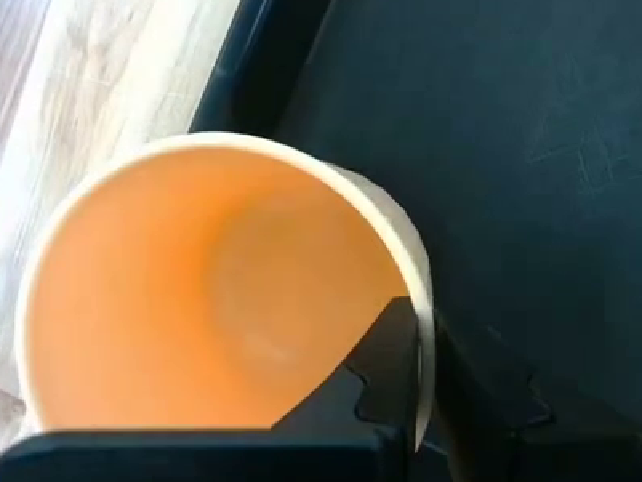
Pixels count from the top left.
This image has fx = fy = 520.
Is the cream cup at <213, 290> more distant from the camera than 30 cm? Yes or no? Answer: no
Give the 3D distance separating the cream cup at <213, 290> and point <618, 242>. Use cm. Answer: 14.5 cm
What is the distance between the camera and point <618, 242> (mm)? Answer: 181 mm
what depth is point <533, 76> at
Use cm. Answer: 18.4 cm
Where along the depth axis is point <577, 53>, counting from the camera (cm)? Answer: 17.9 cm
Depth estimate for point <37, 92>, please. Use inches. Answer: 9.2 in
